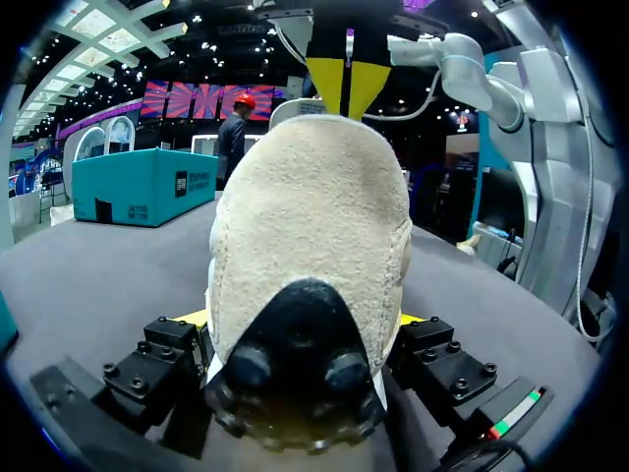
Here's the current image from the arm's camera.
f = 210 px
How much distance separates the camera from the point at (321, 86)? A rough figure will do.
The camera is 3 inches from the point at (321, 86).
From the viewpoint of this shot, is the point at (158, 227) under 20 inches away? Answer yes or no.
yes
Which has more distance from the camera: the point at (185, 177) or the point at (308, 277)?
The more distant is the point at (185, 177).
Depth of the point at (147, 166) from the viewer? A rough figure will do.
Close to 10 inches.
